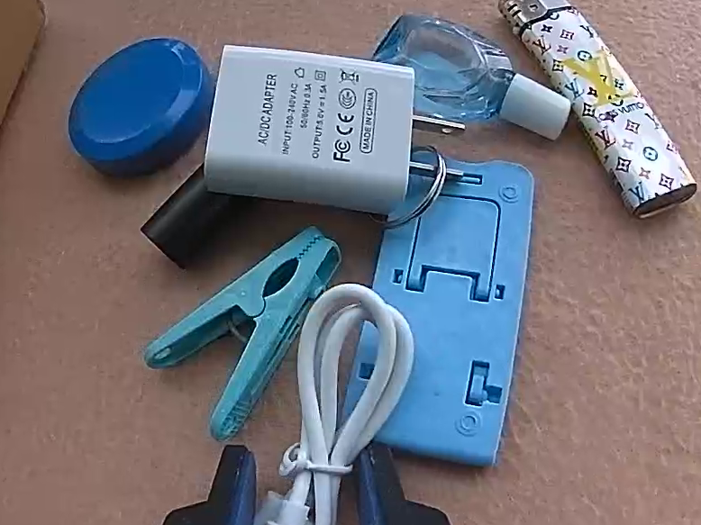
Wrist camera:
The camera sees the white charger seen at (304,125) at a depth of 0.120 meters.
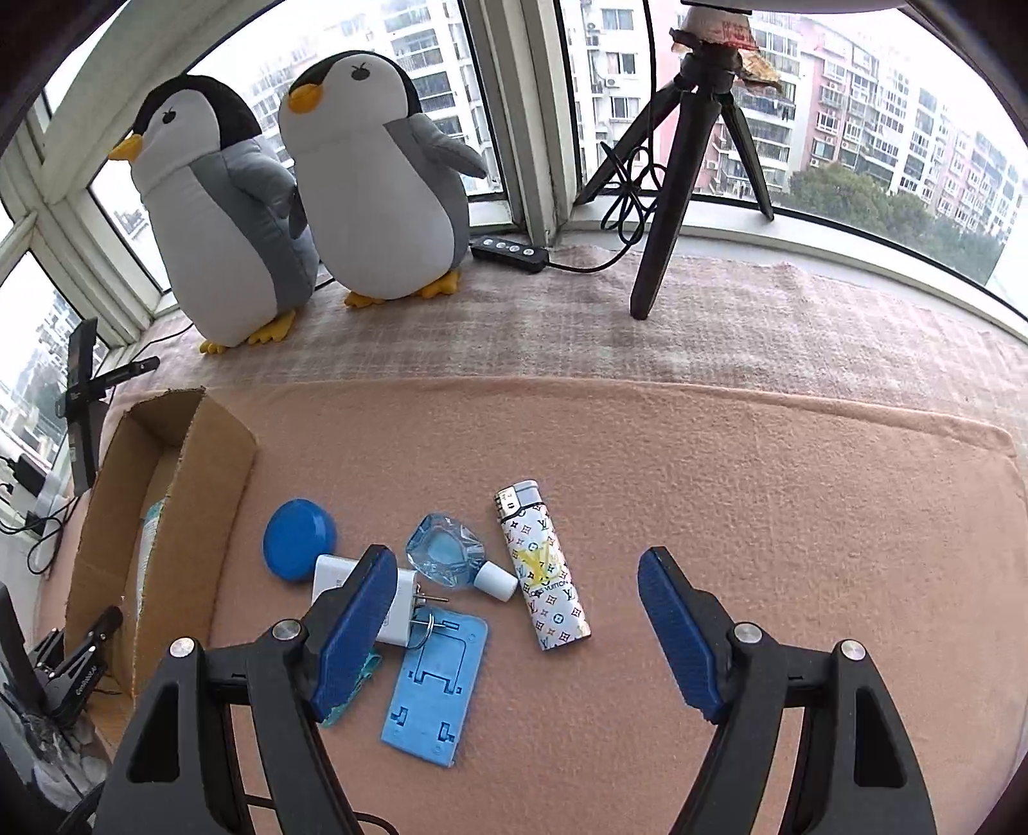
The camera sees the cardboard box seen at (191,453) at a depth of 0.181 meters.
